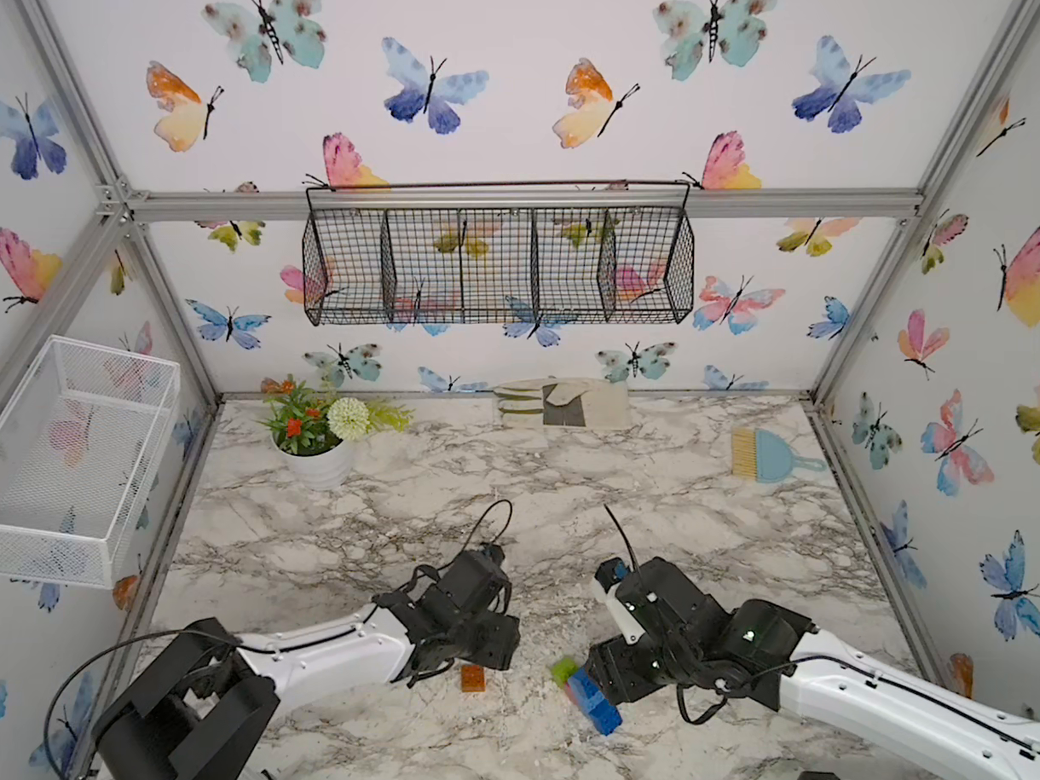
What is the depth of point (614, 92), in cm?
86.2
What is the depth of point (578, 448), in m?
1.160
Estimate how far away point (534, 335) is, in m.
1.179
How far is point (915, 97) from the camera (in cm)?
85.8
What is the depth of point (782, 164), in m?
0.934
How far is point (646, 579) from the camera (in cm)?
62.3
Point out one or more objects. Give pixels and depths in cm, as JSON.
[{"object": "white flower pot plant", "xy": [313, 430], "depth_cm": 98.7}, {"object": "black wire basket", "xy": [392, 251], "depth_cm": 99.4}, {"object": "white mesh basket", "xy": [74, 450], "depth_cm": 89.4}]
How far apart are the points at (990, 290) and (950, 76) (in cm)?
28.3
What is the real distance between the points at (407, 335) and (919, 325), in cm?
83.4
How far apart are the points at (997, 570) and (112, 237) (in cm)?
130.3
